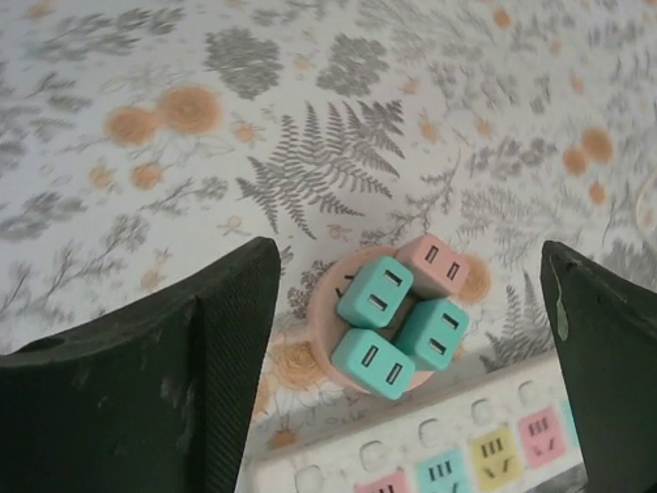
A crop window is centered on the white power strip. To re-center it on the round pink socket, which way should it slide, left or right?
Left
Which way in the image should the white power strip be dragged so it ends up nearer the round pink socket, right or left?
Left
